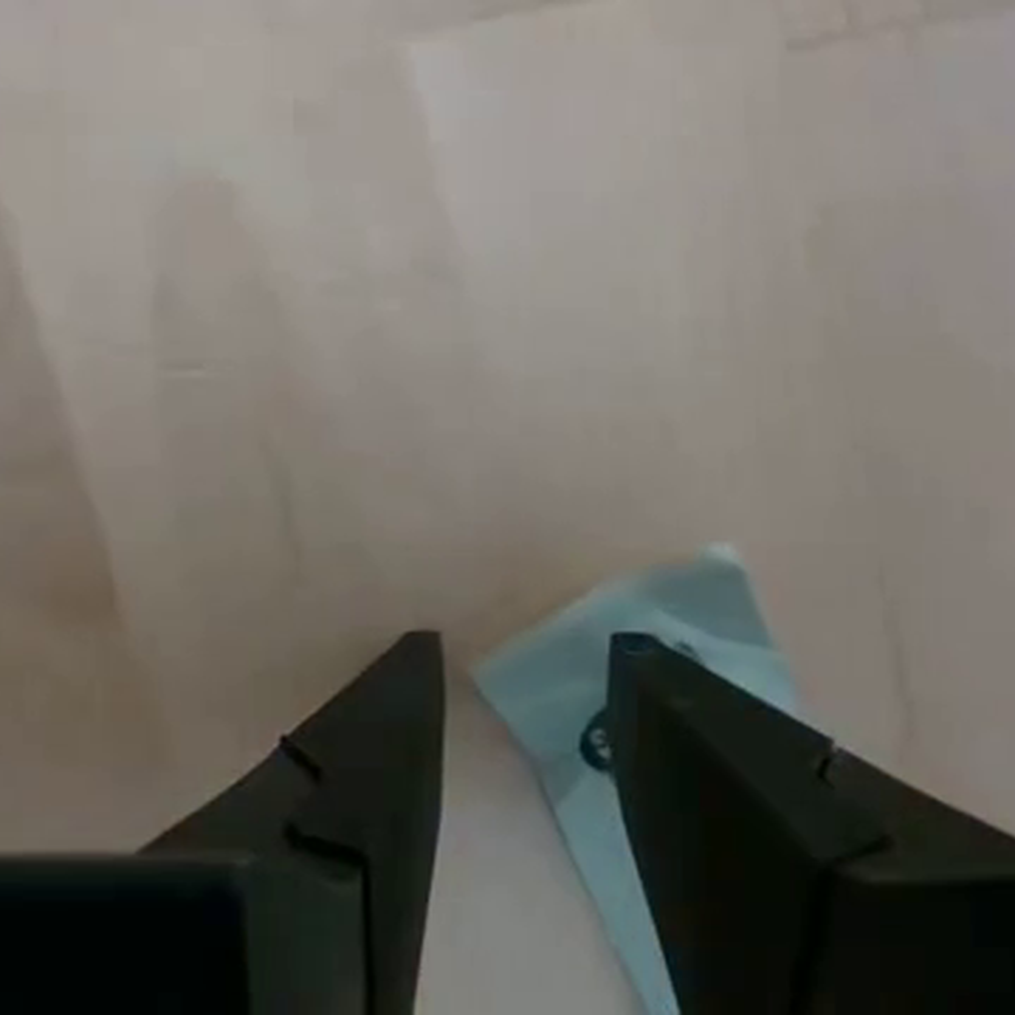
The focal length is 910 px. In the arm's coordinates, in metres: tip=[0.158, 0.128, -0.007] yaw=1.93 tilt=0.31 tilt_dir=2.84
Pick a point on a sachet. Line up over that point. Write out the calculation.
Sachet: at (511, 686)
Where the gripper would land: (499, 644)
Offset right in the image ≈ 0.002 m
Offset up in the image ≈ -0.006 m
Image right, in the arm's axes = (cos(yaw), sin(yaw)) = (cos(1.93), sin(1.93)) = (-0.352, 0.936)
Image up, in the arm's axes = (-sin(yaw), cos(yaw)) = (-0.936, -0.352)
Move = offset right · image right + offset up · image up = 0.002 · (-0.352, 0.936) + (-0.006) · (-0.936, -0.352) = (0.005, 0.004) m
Goal = tip + move = (0.158, 0.128) + (0.005, 0.004) = (0.163, 0.132) m
Length of the move = √(0.005² + 0.004²) = 0.006 m
Lined up before moving (within 0.02 m)? 0.006 < 0.02, so yes
